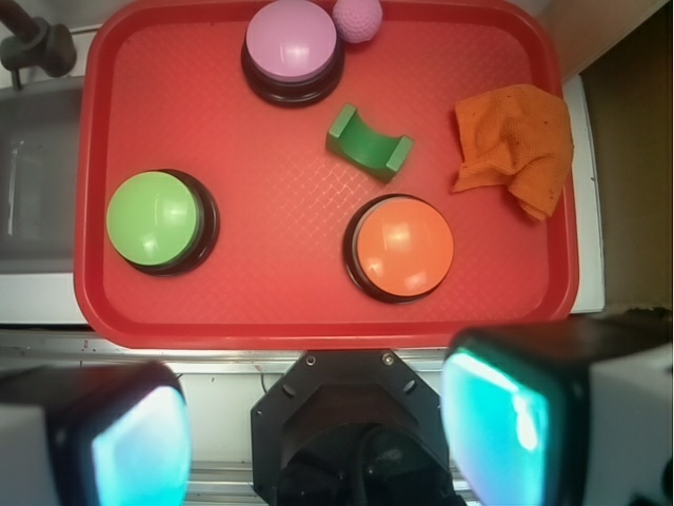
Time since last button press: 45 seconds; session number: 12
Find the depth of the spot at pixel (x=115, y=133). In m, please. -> I'd say 0.283 metres.
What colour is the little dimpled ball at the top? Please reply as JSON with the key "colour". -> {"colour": "purple"}
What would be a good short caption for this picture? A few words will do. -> Colourful buttons on a red tray
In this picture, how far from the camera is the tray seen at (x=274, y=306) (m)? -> Somewhere near 0.281 metres.
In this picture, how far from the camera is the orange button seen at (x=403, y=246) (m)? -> Estimated at 0.250 metres.
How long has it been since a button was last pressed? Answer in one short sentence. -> It has been 45 seconds since the last button press.
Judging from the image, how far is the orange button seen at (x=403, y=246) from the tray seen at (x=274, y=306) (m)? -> roughly 0.112 metres
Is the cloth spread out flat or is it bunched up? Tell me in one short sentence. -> The cloth is loosely bunched up.
